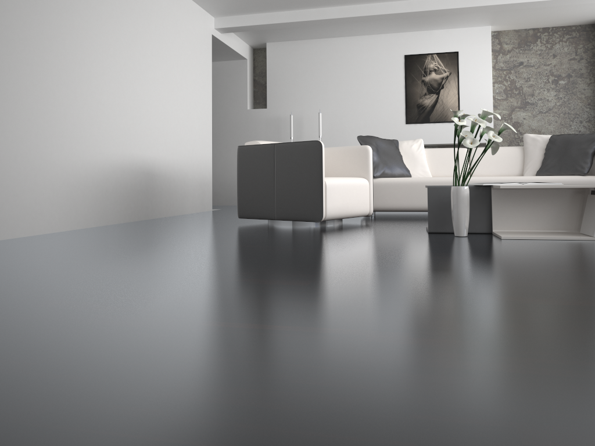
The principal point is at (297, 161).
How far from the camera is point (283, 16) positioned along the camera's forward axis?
6439 millimetres

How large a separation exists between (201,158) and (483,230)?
375 cm

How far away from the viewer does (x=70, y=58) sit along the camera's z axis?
3.88 metres

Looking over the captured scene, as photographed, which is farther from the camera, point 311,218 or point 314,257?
point 311,218

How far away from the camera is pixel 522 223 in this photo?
325cm

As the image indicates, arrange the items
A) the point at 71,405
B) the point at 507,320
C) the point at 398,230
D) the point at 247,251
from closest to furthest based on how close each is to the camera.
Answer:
the point at 71,405, the point at 507,320, the point at 247,251, the point at 398,230

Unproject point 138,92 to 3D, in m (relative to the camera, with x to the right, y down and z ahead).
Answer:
(-1.50, -0.65, 4.82)

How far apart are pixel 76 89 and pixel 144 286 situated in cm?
271

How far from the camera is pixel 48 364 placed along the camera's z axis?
98 cm

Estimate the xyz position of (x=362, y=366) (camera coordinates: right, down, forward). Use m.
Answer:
(0.12, 0.38, 0.96)

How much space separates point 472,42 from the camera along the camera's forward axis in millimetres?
7173

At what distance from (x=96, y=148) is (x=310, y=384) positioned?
3.74m

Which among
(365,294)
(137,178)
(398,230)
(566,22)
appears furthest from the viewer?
(566,22)

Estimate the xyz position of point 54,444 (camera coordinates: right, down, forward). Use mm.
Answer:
(-321, 375, 677)

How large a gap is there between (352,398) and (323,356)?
20cm

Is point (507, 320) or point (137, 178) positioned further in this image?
point (137, 178)

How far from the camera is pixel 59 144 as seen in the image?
12.3 feet

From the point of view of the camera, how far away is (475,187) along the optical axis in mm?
3347

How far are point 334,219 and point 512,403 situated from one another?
318 cm

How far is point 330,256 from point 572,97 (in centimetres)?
614

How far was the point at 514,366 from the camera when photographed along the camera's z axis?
948 mm

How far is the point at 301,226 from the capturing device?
399 cm

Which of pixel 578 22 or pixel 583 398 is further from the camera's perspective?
pixel 578 22
